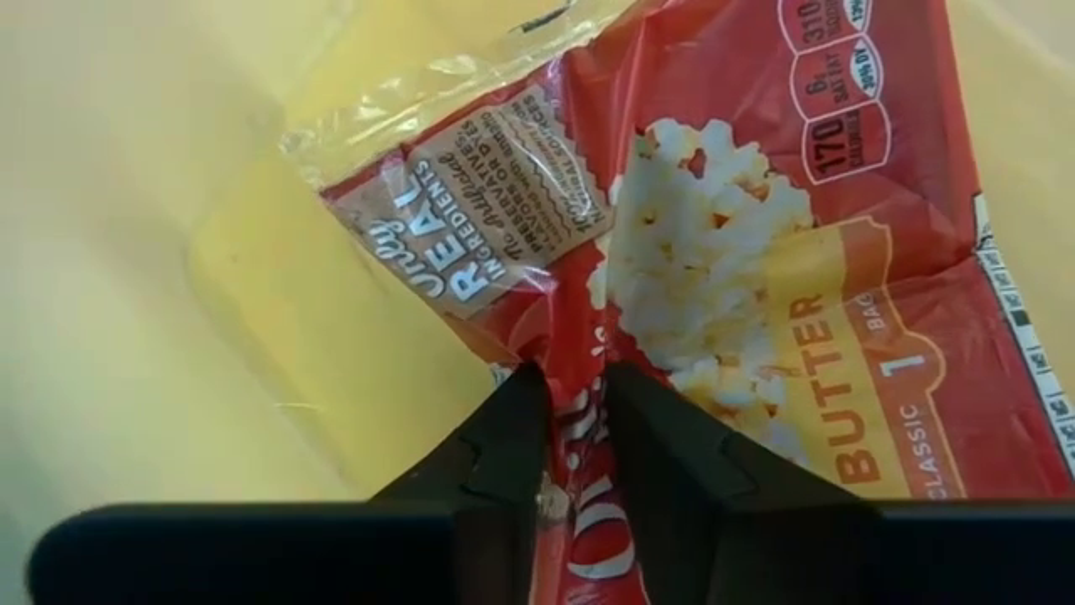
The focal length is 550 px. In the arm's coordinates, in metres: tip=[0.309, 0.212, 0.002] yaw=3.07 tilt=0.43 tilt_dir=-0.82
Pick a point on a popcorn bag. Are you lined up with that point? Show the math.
Popcorn bag: at (580, 373)
Where the gripper would land: (586, 391)
Offset right in the picture: about 0.003 m
Offset up in the picture: about 0.008 m
Picture right, in the arm's axes = (cos(yaw), sin(yaw)) = (cos(3.07), sin(3.07)) = (-0.997, 0.072)
Picture up, in the arm's axes = (-sin(yaw), cos(yaw)) = (-0.072, -0.997)
Move = offset right * picture right + offset up * picture up = 0.003 * (-0.997, 0.072) + 0.008 * (-0.072, -0.997) = (-0.004, -0.008) m
Target = tip + move = (0.309, 0.212) + (-0.004, -0.008) = (0.305, 0.204) m
Length of the move = sqrt((-0.004)^2 + (-0.008)^2) = 0.009 m
Lined up (within 0.02 m)? 0.009 < 0.02, so yes
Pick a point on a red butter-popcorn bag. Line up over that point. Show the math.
Red butter-popcorn bag: at (756, 286)
Where the gripper would land: (586, 391)
Offset right in the picture: about 0.030 m
Offset up in the picture: about 0.022 m
Picture right, in the arm's axes = (cos(yaw), sin(yaw)) = (cos(3.07), sin(3.07)) = (-0.997, 0.072)
Picture up, in the arm's axes = (-sin(yaw), cos(yaw)) = (-0.072, -0.997)
Move = offset right * picture right + offset up * picture up = 0.030 * (-0.997, 0.072) + 0.022 * (-0.072, -0.997) = (-0.031, -0.020) m
Target = tip + move = (0.309, 0.212) + (-0.031, -0.020) = (0.278, 0.192) m
Length of the move = sqrt((-0.031)^2 + (-0.020)^2) = 0.037 m
Lined up to begin with (within 0.02 m)? 0.037 >= 0.02, so no
